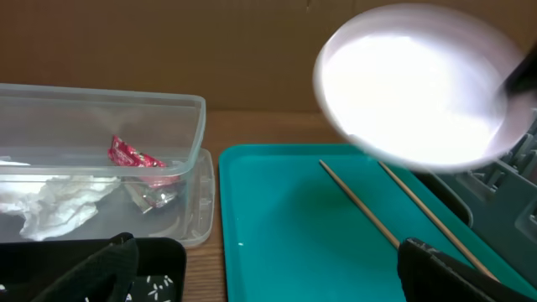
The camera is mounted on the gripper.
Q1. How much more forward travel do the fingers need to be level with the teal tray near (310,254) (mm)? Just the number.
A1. 145

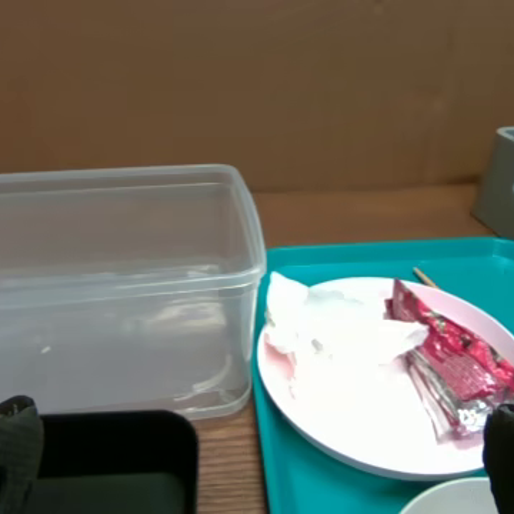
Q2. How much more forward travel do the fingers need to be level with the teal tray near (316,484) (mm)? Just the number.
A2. 105

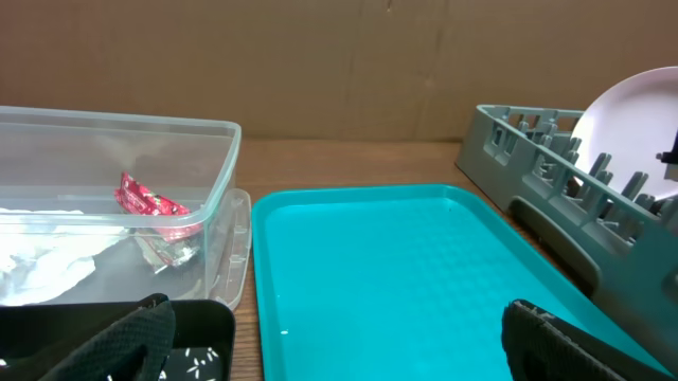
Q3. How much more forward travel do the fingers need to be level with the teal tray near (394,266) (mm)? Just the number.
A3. 213

